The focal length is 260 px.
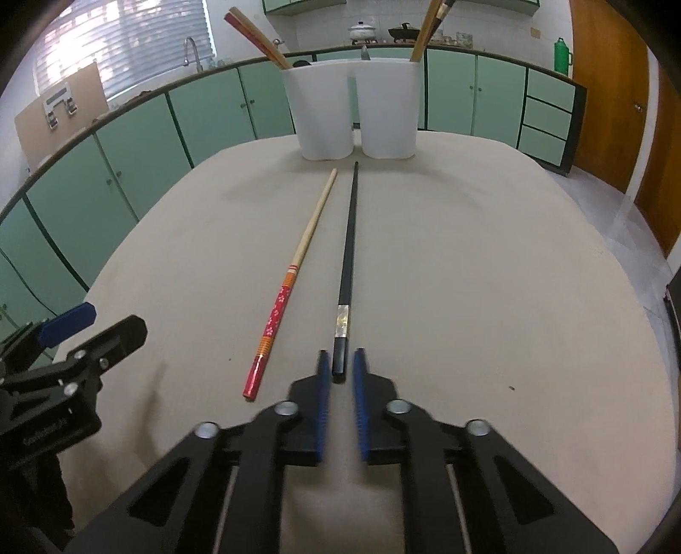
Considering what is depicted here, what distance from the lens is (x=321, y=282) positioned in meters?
0.157

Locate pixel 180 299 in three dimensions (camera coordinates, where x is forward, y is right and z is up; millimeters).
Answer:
(163, -115, -7)

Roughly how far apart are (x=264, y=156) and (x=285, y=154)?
3.5 cm

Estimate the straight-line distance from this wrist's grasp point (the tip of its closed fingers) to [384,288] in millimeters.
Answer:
49

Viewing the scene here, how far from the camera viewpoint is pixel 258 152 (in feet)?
1.120

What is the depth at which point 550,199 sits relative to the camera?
19.8 cm

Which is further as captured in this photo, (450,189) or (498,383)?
(450,189)

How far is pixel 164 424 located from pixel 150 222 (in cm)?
26.1

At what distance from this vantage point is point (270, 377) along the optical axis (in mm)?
121

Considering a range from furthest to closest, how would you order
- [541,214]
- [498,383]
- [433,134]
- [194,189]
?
[433,134] > [194,189] > [541,214] > [498,383]

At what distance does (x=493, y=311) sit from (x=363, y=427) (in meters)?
0.103

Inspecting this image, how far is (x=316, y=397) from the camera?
0.270 ft

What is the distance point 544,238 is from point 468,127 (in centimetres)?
189.5

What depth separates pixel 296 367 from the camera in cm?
12.3

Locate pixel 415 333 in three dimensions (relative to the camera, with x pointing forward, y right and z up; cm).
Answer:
(12.8, 3.8, -2.2)

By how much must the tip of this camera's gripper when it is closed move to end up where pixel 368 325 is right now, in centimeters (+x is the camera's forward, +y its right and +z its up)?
(0.5, 1.4, 1.8)

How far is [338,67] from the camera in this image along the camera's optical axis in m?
0.185

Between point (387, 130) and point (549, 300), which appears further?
point (387, 130)

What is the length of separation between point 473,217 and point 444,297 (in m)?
0.089

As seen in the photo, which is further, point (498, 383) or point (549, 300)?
point (549, 300)

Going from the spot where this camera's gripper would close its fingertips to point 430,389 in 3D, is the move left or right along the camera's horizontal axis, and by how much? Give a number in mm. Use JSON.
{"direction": "right", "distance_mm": 40}

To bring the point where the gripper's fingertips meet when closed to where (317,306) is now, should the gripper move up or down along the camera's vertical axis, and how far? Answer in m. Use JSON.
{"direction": "up", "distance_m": 0.027}

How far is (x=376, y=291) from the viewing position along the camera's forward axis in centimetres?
14.8

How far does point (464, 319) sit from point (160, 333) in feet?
0.622

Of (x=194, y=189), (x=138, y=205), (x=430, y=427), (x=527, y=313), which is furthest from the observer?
(x=138, y=205)

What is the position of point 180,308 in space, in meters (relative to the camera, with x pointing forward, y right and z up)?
(0.158, -0.111, -0.013)

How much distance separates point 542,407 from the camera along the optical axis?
90mm
